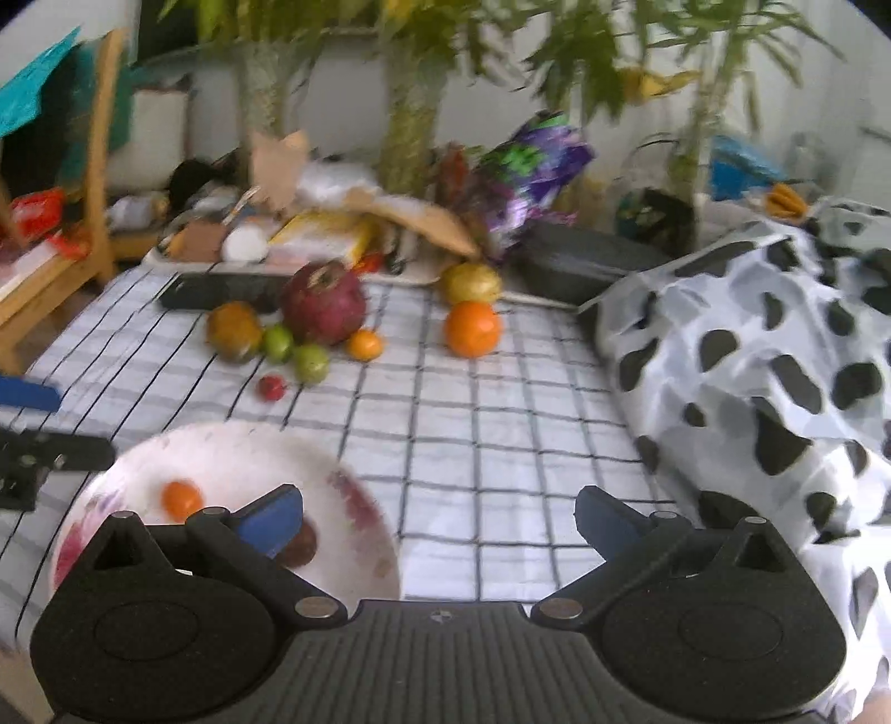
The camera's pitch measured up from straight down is 53 degrees.
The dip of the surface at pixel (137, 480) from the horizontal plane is 47 degrees.
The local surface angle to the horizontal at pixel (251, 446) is 46 degrees.
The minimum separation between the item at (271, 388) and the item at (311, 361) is 14mm.
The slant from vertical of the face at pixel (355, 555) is 57 degrees.
